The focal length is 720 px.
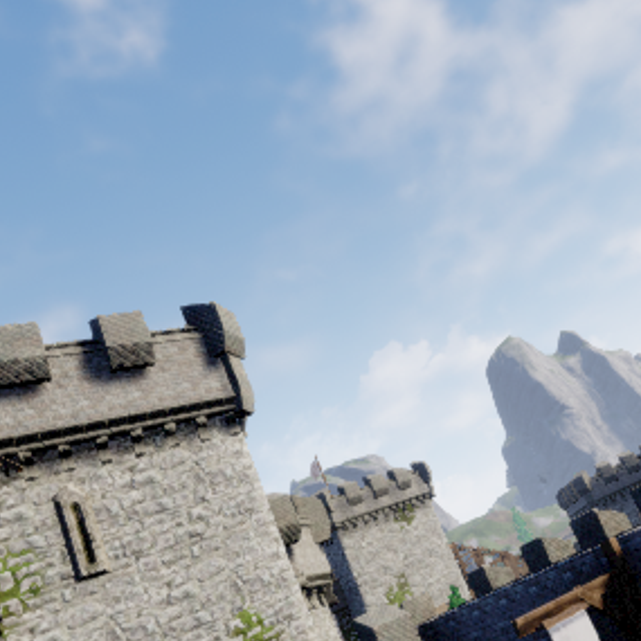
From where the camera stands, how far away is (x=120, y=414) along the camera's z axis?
77.7 feet

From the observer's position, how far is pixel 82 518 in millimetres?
21986

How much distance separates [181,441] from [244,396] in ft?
8.30

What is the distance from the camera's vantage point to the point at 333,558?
59496 millimetres

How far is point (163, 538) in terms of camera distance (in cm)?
2245

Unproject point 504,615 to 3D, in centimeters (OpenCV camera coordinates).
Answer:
(509, 824, 1874)

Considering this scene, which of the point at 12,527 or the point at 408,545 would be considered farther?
the point at 408,545

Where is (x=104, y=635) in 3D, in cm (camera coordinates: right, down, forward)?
(-577, 874, 2057)

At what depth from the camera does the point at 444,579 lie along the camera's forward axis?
59442 millimetres

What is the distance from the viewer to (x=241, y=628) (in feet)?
71.1

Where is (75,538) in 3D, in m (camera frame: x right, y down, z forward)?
(-6.70, 6.28, 21.60)

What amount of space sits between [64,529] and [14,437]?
117 inches

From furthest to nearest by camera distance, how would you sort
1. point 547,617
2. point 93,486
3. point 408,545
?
1. point 408,545
2. point 93,486
3. point 547,617

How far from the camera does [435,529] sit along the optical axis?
61.7 metres

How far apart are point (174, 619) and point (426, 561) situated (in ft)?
140

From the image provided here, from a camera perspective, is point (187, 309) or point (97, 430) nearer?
point (97, 430)

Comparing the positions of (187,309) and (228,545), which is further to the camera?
(187,309)

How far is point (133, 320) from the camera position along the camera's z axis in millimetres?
25032

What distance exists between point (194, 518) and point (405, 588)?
4000 cm

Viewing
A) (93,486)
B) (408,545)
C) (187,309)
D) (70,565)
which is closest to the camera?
(70,565)

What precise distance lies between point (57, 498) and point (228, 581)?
538cm

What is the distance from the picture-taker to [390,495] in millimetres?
61572

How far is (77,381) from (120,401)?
1333 millimetres
